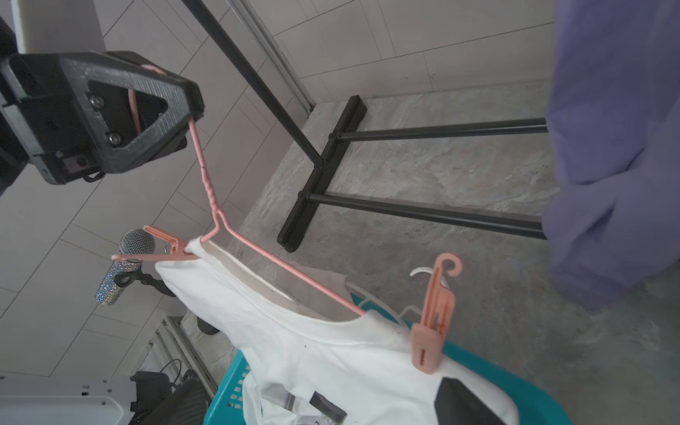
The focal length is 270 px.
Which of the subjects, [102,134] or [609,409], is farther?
[609,409]

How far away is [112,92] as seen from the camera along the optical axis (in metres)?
0.17

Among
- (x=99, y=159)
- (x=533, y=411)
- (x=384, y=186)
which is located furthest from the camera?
(x=384, y=186)

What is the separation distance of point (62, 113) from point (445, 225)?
44.9cm

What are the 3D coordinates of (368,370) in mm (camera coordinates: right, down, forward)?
(22, 114, 202)

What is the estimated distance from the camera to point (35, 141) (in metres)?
0.17

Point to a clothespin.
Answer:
[430, 335]

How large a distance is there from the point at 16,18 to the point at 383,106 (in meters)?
0.61

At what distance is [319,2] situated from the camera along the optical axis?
612 mm

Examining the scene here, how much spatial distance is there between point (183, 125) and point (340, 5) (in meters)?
0.55

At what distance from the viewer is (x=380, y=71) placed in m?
0.67

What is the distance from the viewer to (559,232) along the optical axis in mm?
299

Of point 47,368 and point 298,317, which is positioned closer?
point 298,317

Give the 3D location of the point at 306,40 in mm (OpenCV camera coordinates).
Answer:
(-89, -400, 709)

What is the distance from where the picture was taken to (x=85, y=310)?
1.897ft

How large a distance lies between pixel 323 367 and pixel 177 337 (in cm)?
57.4

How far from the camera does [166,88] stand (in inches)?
6.15

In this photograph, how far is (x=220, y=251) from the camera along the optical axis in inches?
9.83
